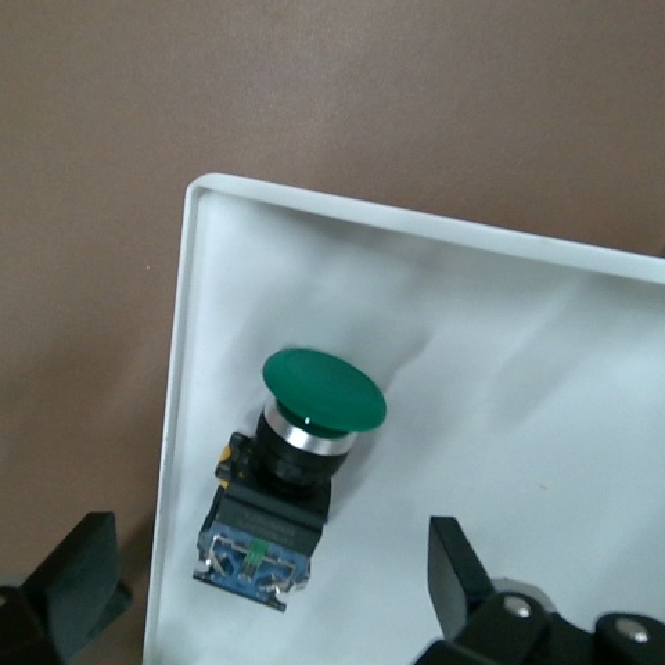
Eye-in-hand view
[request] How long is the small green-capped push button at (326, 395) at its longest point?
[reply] Somewhere around 4.5 cm.
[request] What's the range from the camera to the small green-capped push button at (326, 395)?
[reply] I'd estimate 18.4 cm.
